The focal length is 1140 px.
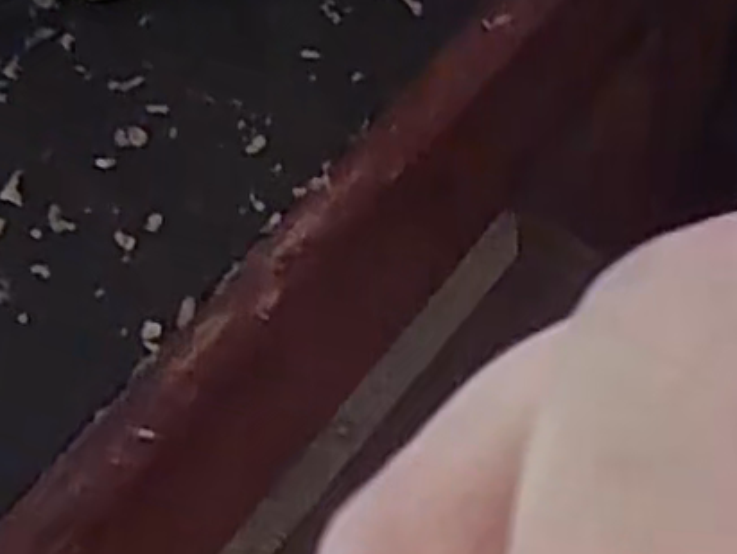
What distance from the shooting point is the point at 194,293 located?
0.210 m

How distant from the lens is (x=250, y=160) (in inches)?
8.72

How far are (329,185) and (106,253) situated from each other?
43 mm

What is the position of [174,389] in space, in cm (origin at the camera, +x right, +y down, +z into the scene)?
(-3.3, 1.9, 19.9)

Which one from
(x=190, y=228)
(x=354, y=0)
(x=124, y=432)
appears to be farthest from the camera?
(x=354, y=0)

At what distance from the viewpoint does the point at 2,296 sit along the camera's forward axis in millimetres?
212

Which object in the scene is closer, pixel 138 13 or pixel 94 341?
pixel 94 341

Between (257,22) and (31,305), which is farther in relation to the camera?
(257,22)

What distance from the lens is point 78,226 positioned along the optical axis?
21.8cm

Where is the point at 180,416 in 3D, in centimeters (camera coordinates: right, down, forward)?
(-3.2, 2.4, 19.9)

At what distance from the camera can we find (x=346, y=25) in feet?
0.773

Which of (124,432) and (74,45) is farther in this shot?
(74,45)

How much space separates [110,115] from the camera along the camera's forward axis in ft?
0.750

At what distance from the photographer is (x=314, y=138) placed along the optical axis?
223mm

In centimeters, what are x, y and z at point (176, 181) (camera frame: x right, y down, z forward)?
(-3.7, -1.8, 22.1)

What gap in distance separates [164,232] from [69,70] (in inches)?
1.76

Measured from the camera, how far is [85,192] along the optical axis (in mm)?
221

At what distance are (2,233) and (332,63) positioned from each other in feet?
0.236

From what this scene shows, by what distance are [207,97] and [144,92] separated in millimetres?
13

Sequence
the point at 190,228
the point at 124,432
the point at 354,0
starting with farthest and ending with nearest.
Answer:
the point at 354,0 → the point at 190,228 → the point at 124,432

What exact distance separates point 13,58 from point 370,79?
0.242 feet

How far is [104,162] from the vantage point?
0.223 meters
